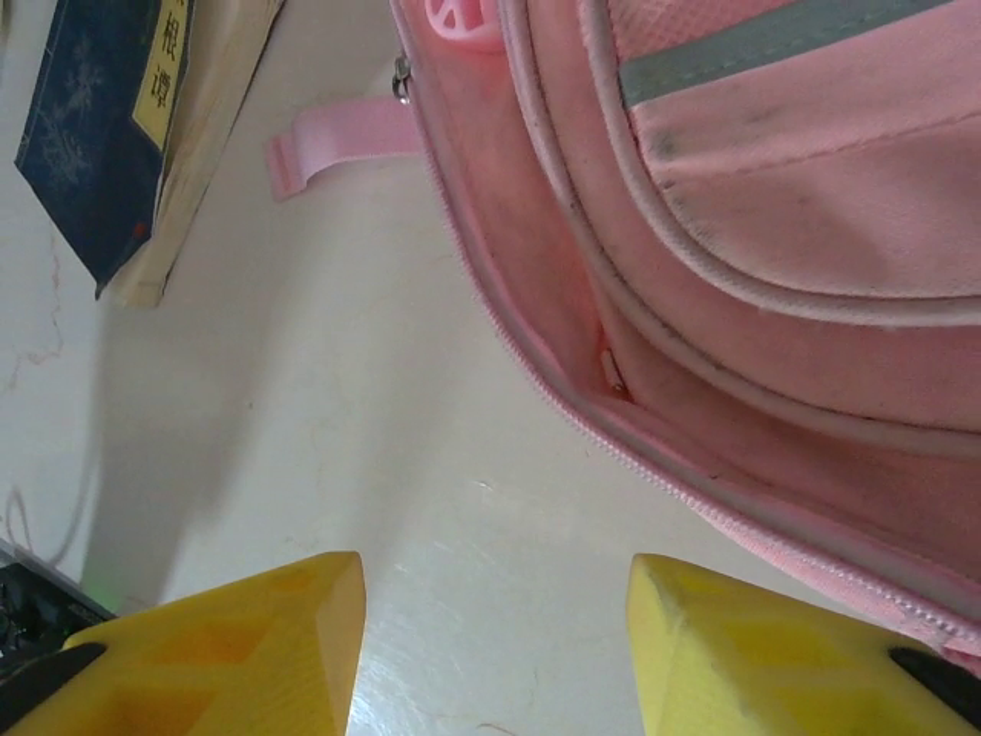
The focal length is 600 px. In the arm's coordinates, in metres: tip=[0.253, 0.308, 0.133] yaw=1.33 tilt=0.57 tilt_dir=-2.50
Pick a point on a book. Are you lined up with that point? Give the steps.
Book: at (94, 131)
Going straight down, the gripper lands at: (653, 433)
Error right in the picture ≈ -0.272 m
Error up in the picture ≈ 0.125 m
Picture right, in the arm's axes = (cos(yaw), sin(yaw)) = (cos(1.33), sin(1.33)) = (0.238, 0.971)
Picture up, in the arm's axes = (-sin(yaw), cos(yaw)) = (-0.971, 0.238)
Move = error right · picture right + error up · picture up = -0.272 · (0.238, 0.971) + 0.125 · (-0.971, 0.238) = (-0.186, -0.234) m
Target = tip + move = (0.253, 0.308) + (-0.186, -0.234) = (0.067, 0.074) m
Distance to move = √((-0.186)² + (-0.234)²) = 0.299 m
Lined up (within 0.02 m)? 0.299 ≥ 0.02, so no
